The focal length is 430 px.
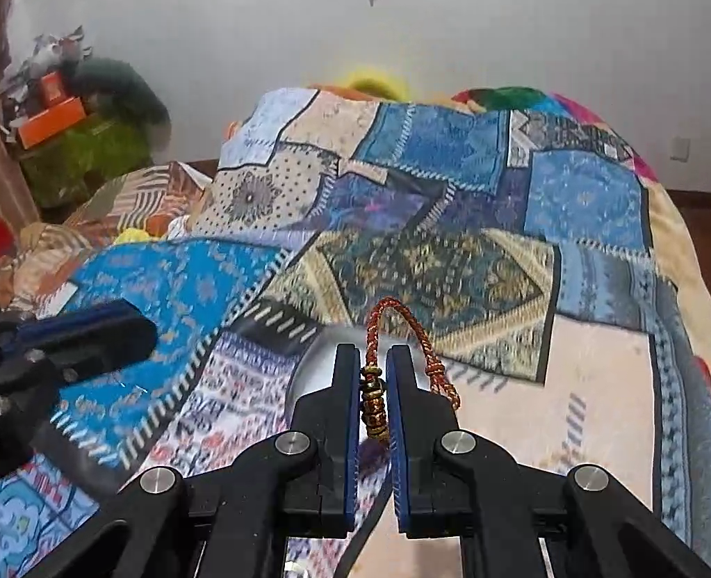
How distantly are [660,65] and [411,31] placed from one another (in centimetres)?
91.6

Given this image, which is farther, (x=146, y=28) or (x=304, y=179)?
(x=146, y=28)

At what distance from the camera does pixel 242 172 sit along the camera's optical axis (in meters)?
0.695

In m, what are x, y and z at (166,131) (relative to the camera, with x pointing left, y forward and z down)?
(0.844, 1.680, -0.683)

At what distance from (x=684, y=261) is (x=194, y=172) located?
3.559ft

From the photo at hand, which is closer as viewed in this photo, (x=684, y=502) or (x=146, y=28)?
(x=684, y=502)

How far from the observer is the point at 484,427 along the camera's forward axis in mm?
260

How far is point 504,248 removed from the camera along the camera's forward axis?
376mm

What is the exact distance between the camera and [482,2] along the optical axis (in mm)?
1122

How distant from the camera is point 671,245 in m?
0.508

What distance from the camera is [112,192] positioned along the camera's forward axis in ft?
3.668

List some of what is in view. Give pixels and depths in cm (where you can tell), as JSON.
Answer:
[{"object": "red-and-gold braided bracelet", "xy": [402, 322]}, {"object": "dish", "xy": [311, 371], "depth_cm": 27.4}, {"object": "patchwork spread", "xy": [586, 398], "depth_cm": 26.4}]

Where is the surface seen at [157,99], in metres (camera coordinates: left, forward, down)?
(0.831, 1.523, -0.771)

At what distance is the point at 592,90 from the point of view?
1.220 m

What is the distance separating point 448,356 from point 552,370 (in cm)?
8.0

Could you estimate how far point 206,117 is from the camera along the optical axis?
5.272 feet

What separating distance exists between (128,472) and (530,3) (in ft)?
4.993

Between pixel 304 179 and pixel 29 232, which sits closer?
pixel 304 179
